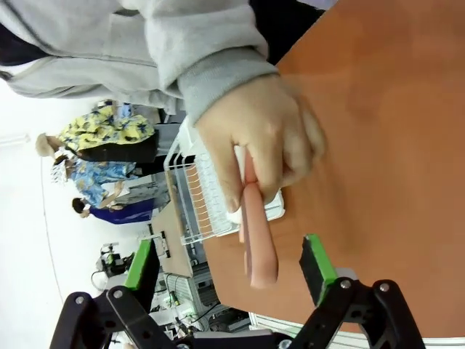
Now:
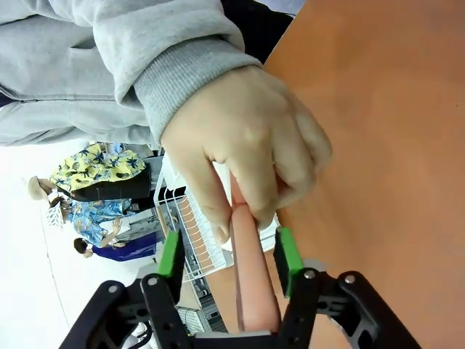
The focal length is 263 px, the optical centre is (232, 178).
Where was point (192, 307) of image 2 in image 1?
[184, 273]
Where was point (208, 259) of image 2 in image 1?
[209, 225]
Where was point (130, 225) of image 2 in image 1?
[130, 189]
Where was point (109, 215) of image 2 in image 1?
[112, 177]
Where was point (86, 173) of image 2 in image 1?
[95, 133]
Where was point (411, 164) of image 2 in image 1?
[406, 161]
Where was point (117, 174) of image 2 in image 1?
[125, 137]
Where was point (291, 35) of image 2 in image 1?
[316, 31]
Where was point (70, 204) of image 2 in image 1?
[74, 163]
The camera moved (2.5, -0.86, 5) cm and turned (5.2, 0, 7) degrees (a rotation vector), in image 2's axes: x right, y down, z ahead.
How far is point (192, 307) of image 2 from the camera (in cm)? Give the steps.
Match in image 1: (184, 273)
Lens distortion: too large to triangulate
Depth ≈ 185.8 cm
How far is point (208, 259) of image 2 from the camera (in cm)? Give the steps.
Match in image 1: (209, 225)
Lens distortion: small
With the camera's turn undone = (209, 225) rotated by (-5.2, 0, -7) degrees = (216, 253)
Disparity in x = 216 − 208 = 8 px, too small to triangulate
Depth ≈ 91.9 cm
